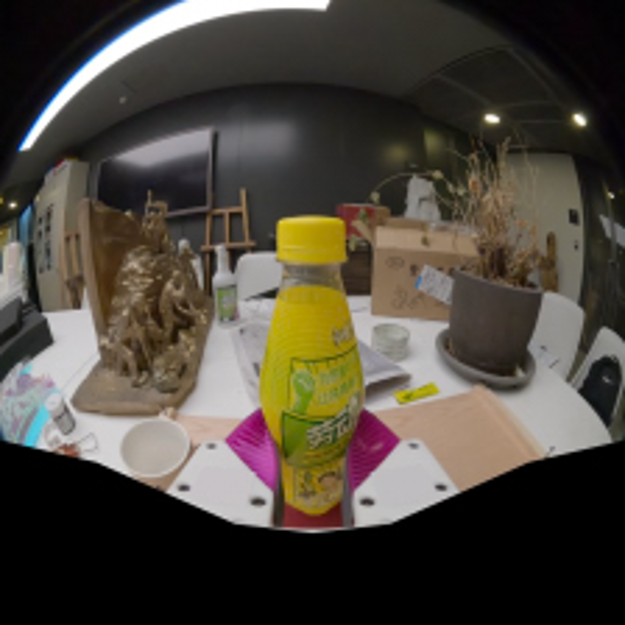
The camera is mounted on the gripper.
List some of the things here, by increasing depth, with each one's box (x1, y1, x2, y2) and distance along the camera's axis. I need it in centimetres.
- white cup: [120, 416, 190, 491]; 19.9 cm
- brown paper sheet: [377, 385, 544, 491]; 27.6 cm
- brown paper sheet: [176, 413, 240, 449]; 30.5 cm
- grey plant pot: [449, 271, 541, 377]; 35.5 cm
- bronze sculpture: [73, 195, 212, 416]; 38.8 cm
- yellow marker: [393, 382, 441, 405]; 39.1 cm
- grey plant saucer: [435, 329, 536, 391]; 50.6 cm
- white spray bottle: [212, 246, 240, 326]; 62.3 cm
- cardboard box: [371, 218, 477, 321]; 66.0 cm
- wooden easel: [201, 187, 257, 293]; 209.4 cm

